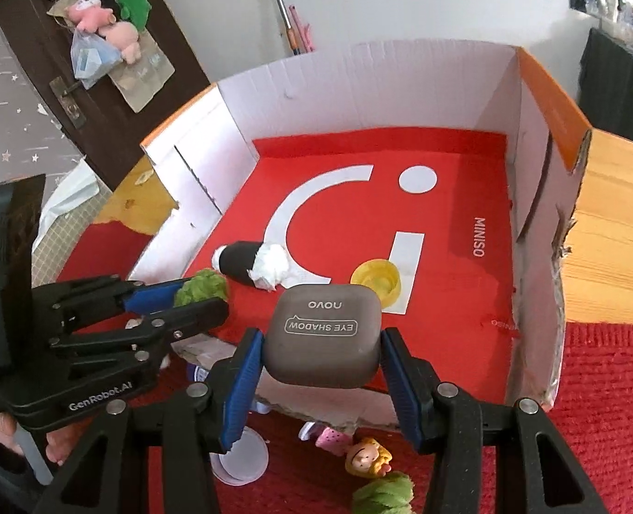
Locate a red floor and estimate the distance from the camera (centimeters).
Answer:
(461, 253), 17.0 centimeters

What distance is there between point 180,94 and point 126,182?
3.221 feet

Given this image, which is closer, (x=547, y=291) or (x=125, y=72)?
(x=547, y=291)

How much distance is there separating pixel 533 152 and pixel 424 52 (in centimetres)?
10.4

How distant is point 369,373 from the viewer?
0.101 meters

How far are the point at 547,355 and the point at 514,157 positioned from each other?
17.4 cm

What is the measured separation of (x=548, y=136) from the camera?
0.330 ft

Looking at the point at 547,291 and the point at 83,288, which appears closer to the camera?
the point at 547,291

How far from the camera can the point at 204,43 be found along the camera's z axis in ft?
3.545

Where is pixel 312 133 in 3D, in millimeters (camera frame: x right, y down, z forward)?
(-4, -122, 263)

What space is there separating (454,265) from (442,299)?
0.027 meters

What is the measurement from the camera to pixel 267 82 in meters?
0.230

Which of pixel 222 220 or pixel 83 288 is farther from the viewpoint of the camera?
pixel 222 220

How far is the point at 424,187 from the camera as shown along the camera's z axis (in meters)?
0.212

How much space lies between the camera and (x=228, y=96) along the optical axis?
25.0 cm

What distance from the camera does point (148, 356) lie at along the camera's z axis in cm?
10.7

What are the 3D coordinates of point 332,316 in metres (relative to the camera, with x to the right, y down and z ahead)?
(0.006, 0.024, 0.115)

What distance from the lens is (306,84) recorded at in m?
0.221
